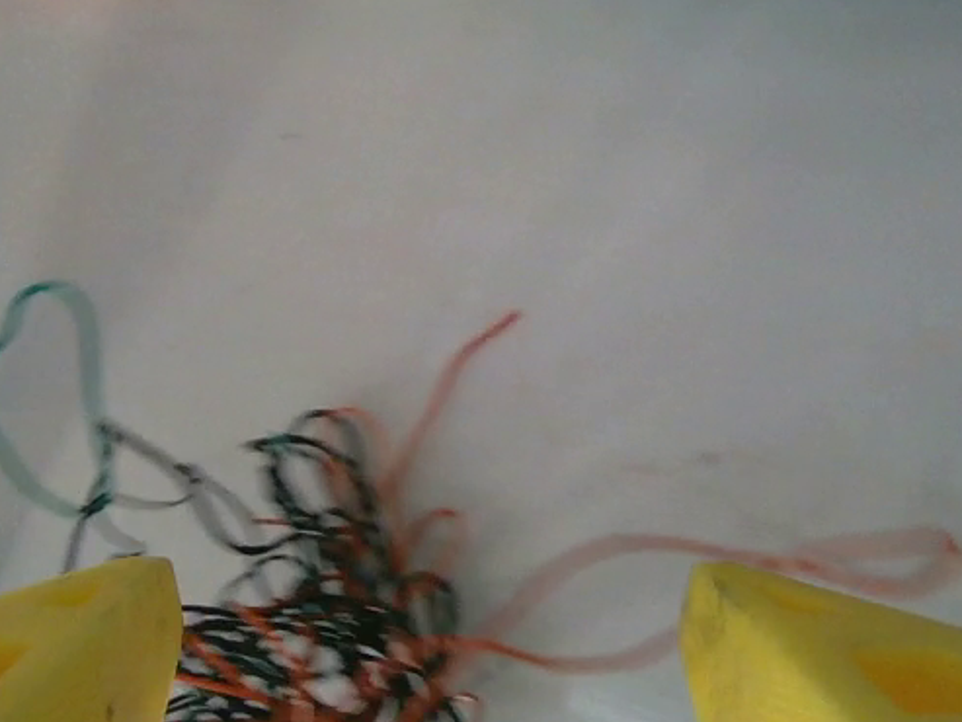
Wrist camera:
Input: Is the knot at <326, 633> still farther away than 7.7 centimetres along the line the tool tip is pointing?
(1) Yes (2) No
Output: (1)
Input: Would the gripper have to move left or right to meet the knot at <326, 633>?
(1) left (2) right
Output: (1)
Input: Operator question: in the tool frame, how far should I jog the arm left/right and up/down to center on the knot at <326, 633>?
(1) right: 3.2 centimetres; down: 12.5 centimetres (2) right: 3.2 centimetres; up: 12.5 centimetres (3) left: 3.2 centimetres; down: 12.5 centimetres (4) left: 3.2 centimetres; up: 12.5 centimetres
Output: (3)
